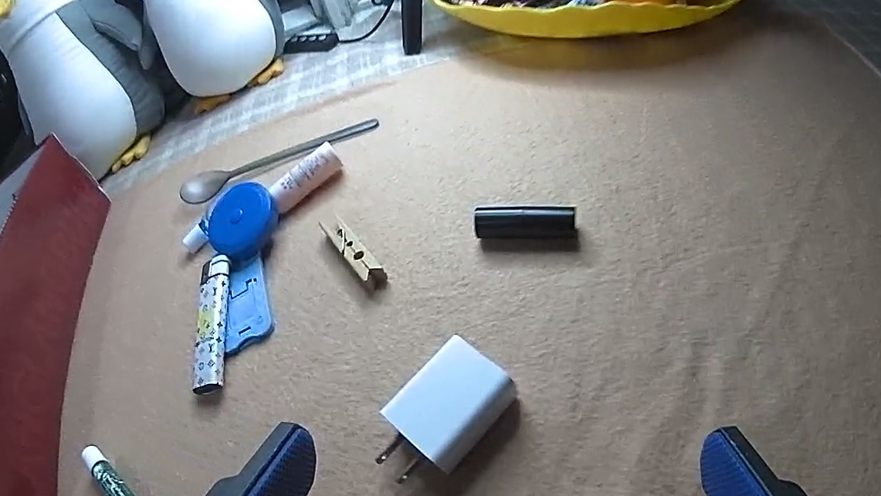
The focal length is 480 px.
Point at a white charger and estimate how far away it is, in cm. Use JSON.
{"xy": [448, 402], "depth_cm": 18.6}
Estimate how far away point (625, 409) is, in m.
0.198
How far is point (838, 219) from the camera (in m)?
0.232
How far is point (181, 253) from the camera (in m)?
0.286
